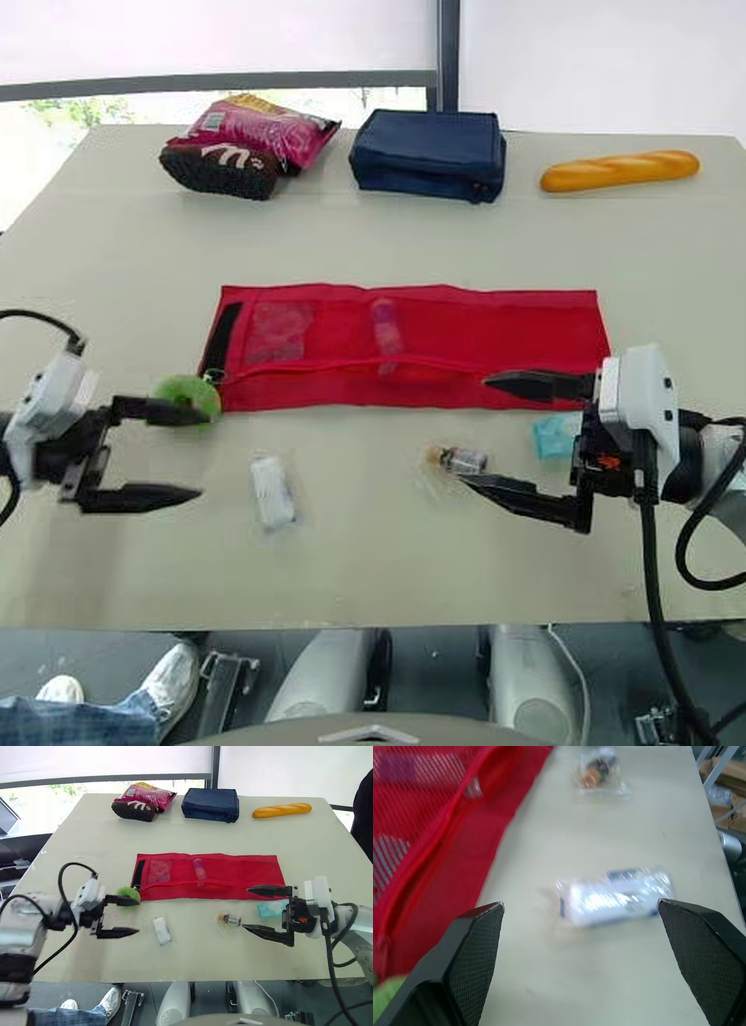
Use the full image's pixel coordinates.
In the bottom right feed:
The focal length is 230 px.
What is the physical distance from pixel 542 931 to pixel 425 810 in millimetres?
134

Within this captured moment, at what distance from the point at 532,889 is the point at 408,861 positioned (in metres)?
0.086

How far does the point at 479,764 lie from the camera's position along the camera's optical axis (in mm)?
215

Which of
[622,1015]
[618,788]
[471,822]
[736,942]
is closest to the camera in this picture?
[736,942]

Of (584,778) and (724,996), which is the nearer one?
(724,996)

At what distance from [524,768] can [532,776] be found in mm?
14

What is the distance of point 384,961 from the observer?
4.84 inches

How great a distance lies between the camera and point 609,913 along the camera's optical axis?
162 millimetres

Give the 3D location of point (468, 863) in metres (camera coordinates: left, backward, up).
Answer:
(0.069, -0.171, 0.016)

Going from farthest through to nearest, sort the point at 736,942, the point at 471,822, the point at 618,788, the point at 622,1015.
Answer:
1. the point at 618,788
2. the point at 471,822
3. the point at 622,1015
4. the point at 736,942

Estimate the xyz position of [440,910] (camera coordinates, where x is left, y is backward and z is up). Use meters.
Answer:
(0.078, -0.148, -0.016)

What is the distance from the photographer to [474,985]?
68 mm

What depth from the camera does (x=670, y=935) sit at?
0.094m

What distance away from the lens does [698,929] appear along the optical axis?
0.242 ft

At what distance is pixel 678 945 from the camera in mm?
87

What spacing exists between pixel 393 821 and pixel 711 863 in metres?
0.271

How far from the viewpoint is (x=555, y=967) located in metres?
0.143

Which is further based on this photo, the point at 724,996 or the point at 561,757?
the point at 561,757

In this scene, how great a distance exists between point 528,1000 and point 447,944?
80mm

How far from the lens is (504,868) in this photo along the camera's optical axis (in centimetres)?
17.7

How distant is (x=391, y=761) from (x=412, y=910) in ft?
0.491

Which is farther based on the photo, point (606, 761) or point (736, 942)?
point (606, 761)

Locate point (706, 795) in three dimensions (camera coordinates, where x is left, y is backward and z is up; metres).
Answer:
(-0.173, -0.269, 0.107)
